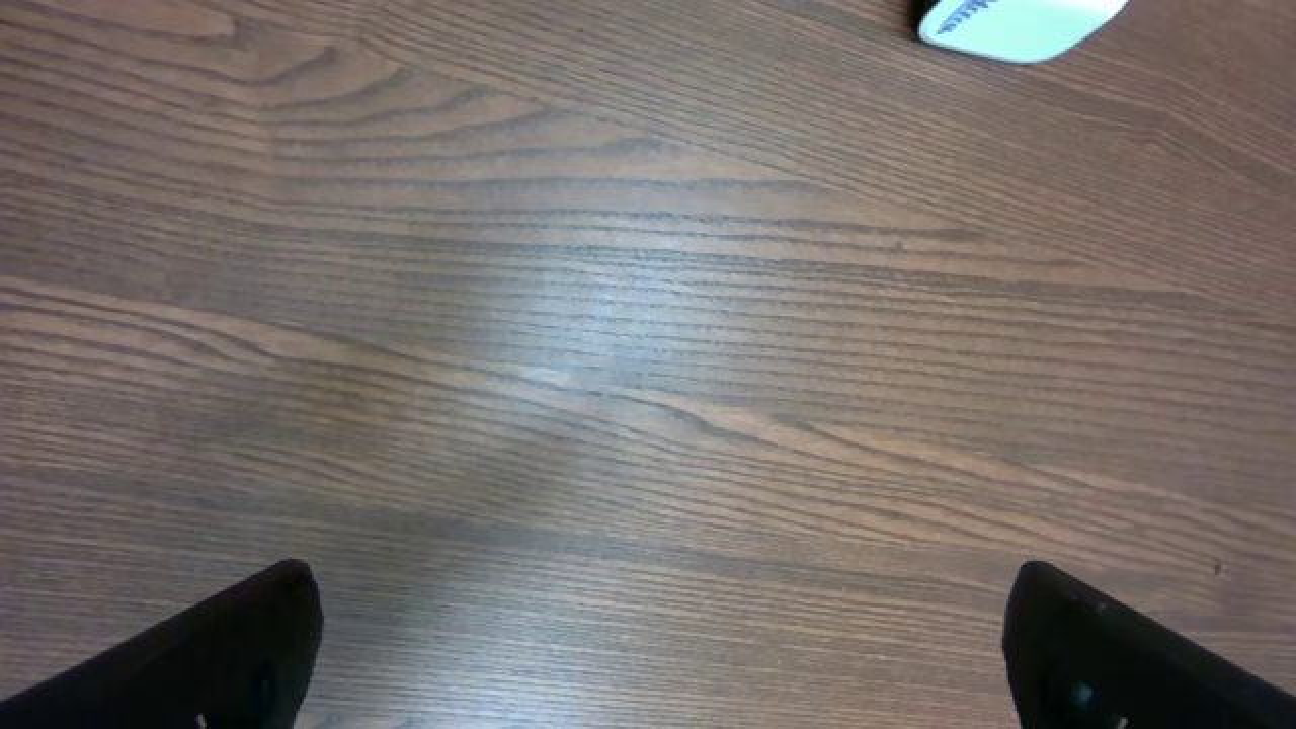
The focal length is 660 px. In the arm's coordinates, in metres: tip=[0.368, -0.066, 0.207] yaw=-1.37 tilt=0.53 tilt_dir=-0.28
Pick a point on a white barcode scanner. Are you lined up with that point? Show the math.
White barcode scanner: pixel (1019, 31)
Going straight down, the gripper lands at: (525, 441)
Gap right in the picture ~ 0.239 m
Gap up in the picture ~ 0.206 m
Picture right, in the arm's axes = (cos(yaw), sin(yaw)) = (cos(-1.37), sin(-1.37)) = (0.199, -0.980)
Picture up, in the arm's axes = (-sin(yaw), cos(yaw)) = (0.980, 0.199)
Move = gap right * picture right + gap up * picture up = 0.239 * (0.199, -0.980) + 0.206 * (0.980, 0.199) = (0.249, -0.193) m
New position = tip + move = (0.368, -0.066) + (0.249, -0.193) = (0.617, -0.259) m
Distance to move = sqrt(0.249**2 + (-0.193)**2) = 0.315 m
Lined up (within 0.02 m)? 0.315 >= 0.02, so no
